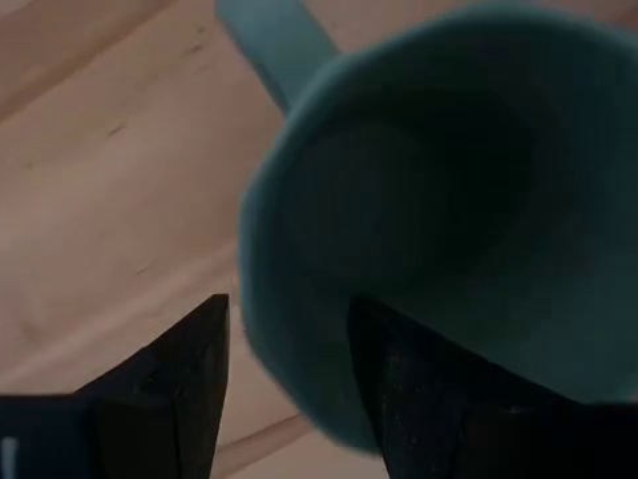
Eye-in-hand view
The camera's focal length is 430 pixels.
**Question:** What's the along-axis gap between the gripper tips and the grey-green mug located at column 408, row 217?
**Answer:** 61 millimetres

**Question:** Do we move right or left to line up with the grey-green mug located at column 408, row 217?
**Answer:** Right

